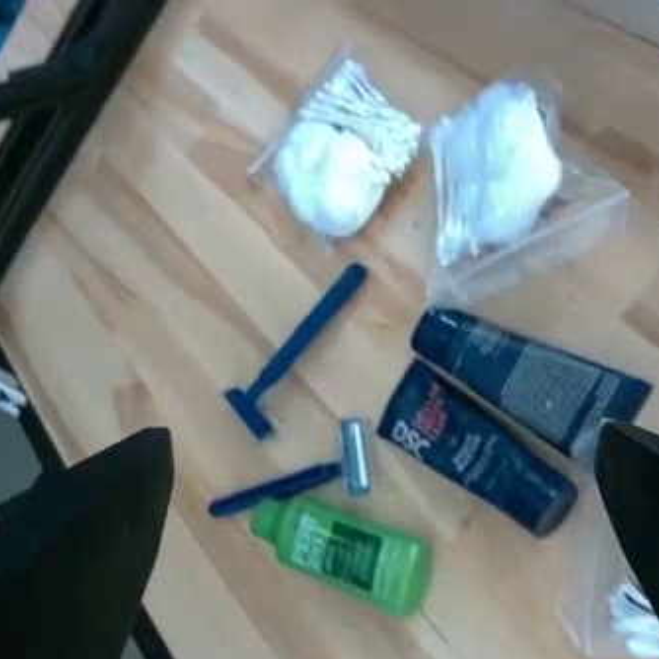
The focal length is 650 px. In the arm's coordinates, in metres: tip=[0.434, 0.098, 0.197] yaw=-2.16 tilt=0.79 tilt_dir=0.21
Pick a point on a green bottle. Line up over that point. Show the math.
Green bottle: pixel (348, 551)
Going straight down, the gripper lands at: (643, 458)
Gap right in the image ~ -0.127 m
Gap up in the image ~ -0.045 m
Image right, in the arm's axes = (cos(yaw), sin(yaw)) = (cos(-2.16), sin(-2.16)) = (-0.556, -0.831)
Image up, in the arm's axes = (-sin(yaw), cos(yaw)) = (0.831, -0.556)
Move = gap right * image right + gap up * image up = -0.127 * (-0.556, -0.831) + (-0.045) * (0.831, -0.556) = (0.033, 0.131) m
Goal = tip + move = (0.434, 0.098) + (0.033, 0.131) = (0.467, 0.229) m
Distance to move = sqrt(0.033**2 + 0.131**2) = 0.135 m
Lined up before moving (within 0.02 m)? 0.135 >= 0.02, so no
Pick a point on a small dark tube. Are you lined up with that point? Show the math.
Small dark tube: pixel (440, 427)
Going straight down, the gripper lands at: (643, 458)
Gap right in the image ~ -0.087 m
Gap up in the image ~ 0.014 m
Image right, in the arm's axes = (cos(yaw), sin(yaw)) = (cos(-2.16), sin(-2.16)) = (-0.556, -0.831)
Image up, in the arm's axes = (-sin(yaw), cos(yaw)) = (0.831, -0.556)
Move = gap right * image right + gap up * image up = -0.087 * (-0.556, -0.831) + 0.014 * (0.831, -0.556) = (0.060, 0.065) m
Goal = tip + move = (0.434, 0.098) + (0.060, 0.065) = (0.494, 0.163) m
Distance to move = sqrt(0.060**2 + 0.065**2) = 0.088 m
Lined up (within 0.02 m)? 0.088 >= 0.02, so no
